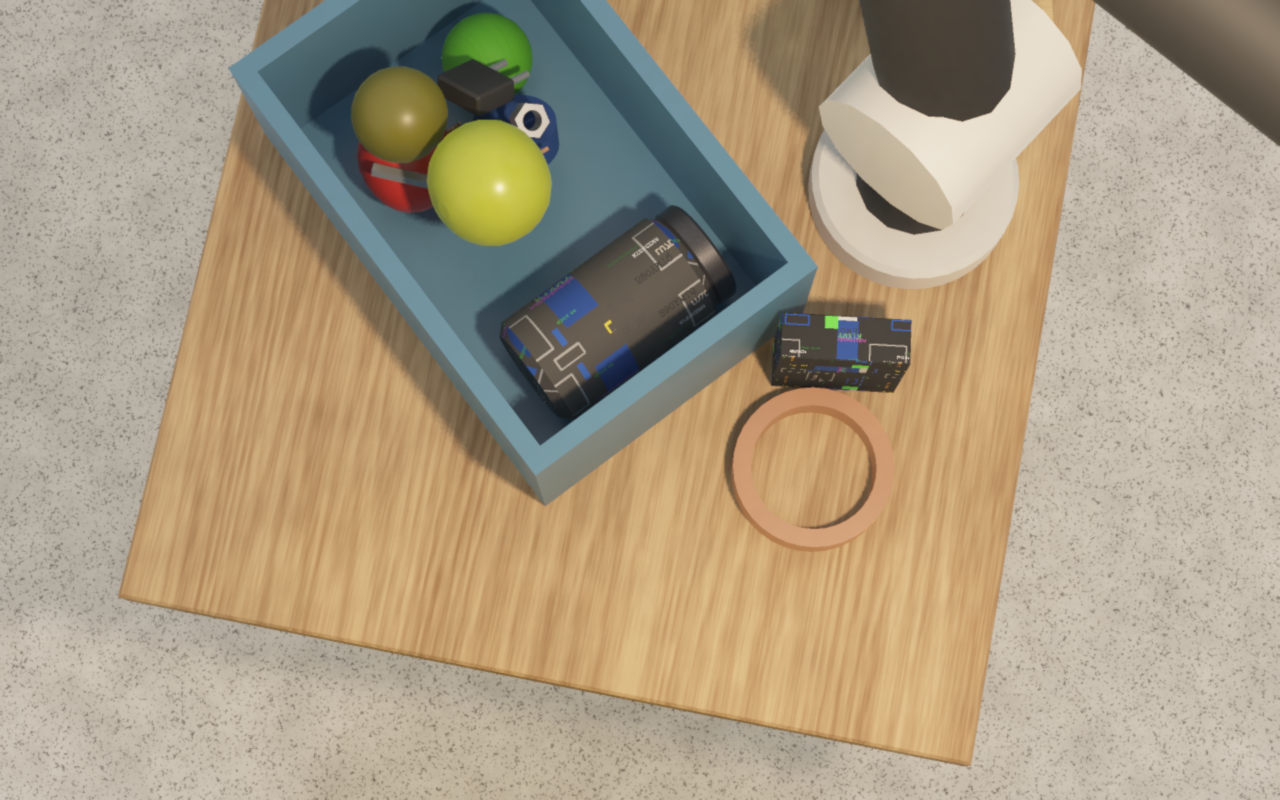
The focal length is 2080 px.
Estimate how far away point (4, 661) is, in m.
2.092
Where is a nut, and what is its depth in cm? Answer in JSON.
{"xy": [539, 118], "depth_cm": 124.2}
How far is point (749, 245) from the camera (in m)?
1.246
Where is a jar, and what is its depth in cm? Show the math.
Location: (617, 311)
Opposite edges: (526, 379), (711, 242)
Size in pixels = √((711 − 526)² + (379 − 242)²) = 230 px
True size ≈ 13.7 cm
Distance from the camera = focal length × true size ÷ size in pixels = 2080 × 13.7 ÷ 230 = 123.9 cm
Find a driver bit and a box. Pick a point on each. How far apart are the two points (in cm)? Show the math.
Driver bit: pixel (399, 175), depth ≈ 124.9 cm
Box: pixel (841, 352), depth ≈ 121.2 cm
Difference across the image ≈ 28.2 cm
Depth difference = 124.9 − 121.2 = 3.7 cm
Straight-line distance = √(difference across the image² + depth difference²) = √(28.2² + 3.7²) = 28.4 cm
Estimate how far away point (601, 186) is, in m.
1.317
